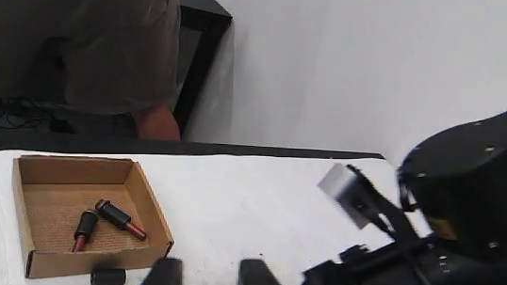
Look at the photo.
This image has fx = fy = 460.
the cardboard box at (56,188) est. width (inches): 6.2
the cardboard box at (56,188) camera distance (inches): 22.9
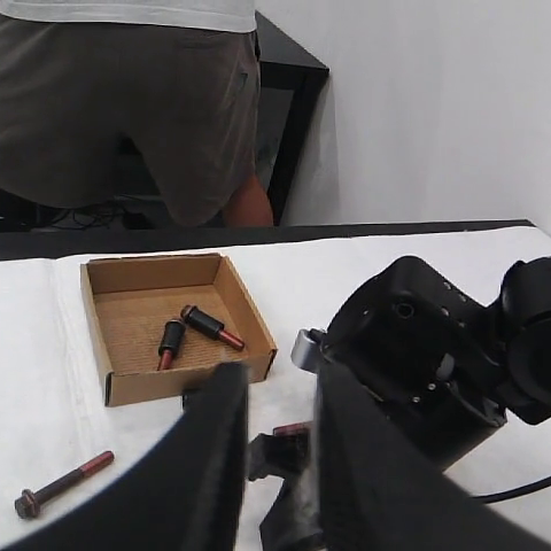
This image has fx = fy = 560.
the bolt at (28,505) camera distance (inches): 15.0
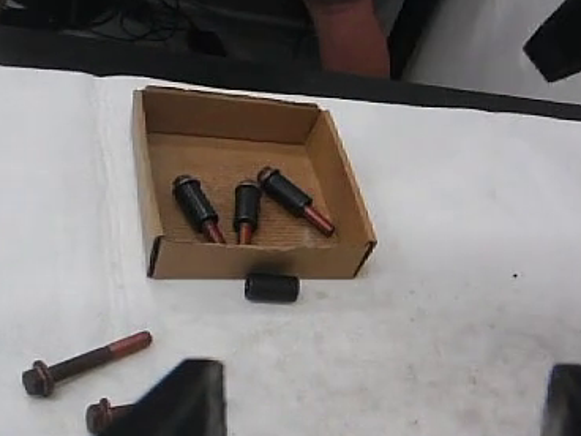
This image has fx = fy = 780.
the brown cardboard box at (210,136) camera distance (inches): 24.5
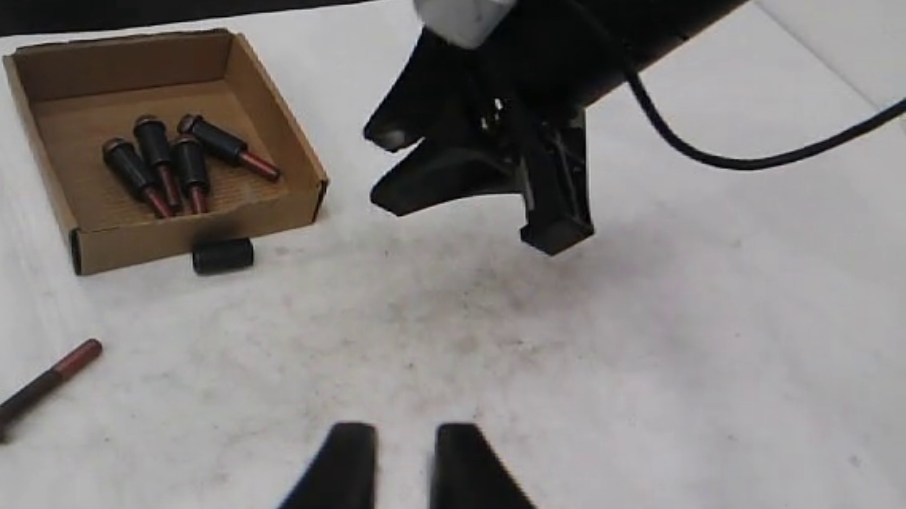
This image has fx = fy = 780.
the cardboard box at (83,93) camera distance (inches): 20.8
